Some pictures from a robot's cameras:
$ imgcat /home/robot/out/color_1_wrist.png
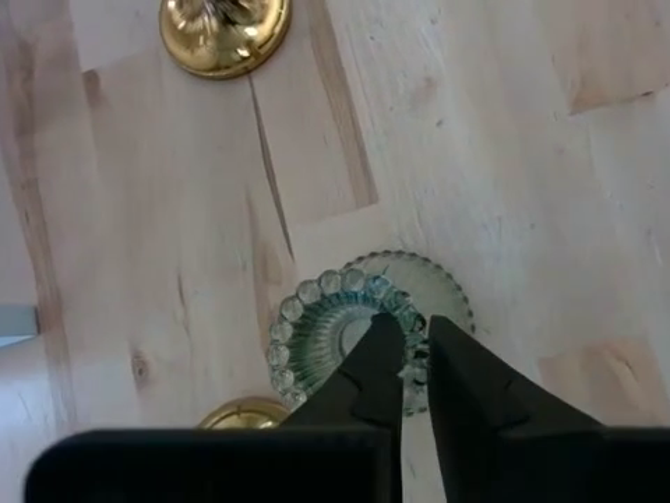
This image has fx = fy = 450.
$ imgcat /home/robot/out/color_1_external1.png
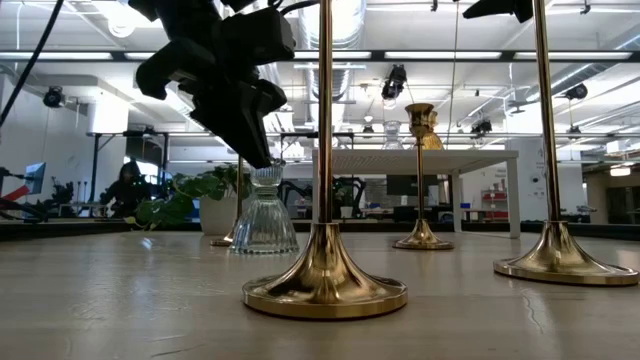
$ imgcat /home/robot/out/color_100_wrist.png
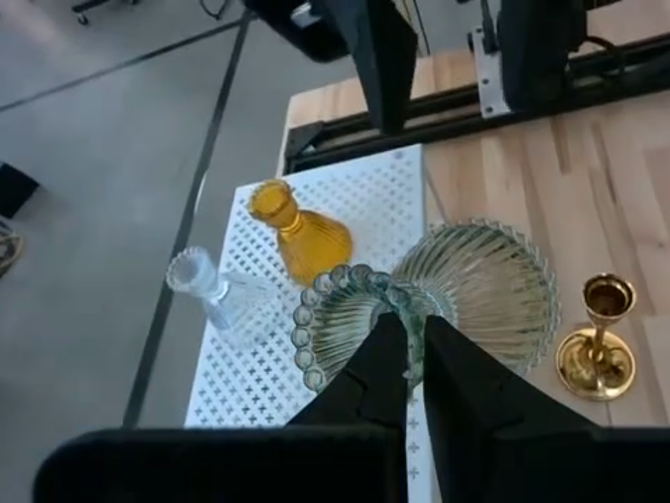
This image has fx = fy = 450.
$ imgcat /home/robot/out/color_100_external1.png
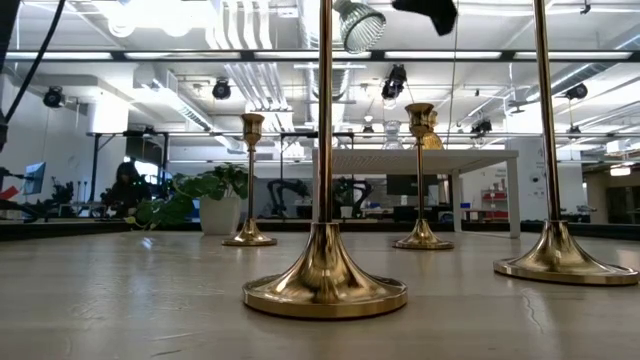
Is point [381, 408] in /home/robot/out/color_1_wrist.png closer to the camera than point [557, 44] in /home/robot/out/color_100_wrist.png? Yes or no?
yes
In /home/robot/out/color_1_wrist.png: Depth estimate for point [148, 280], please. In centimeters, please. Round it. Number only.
18
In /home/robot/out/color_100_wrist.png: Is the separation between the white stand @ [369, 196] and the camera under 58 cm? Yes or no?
yes
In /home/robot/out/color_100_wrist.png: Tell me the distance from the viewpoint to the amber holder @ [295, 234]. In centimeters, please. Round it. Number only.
39
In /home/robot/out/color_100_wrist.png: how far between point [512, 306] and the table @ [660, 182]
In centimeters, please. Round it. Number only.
44
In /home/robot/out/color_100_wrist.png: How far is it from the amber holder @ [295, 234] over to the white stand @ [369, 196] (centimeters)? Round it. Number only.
9
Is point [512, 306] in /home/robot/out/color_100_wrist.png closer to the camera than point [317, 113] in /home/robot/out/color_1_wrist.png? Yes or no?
yes
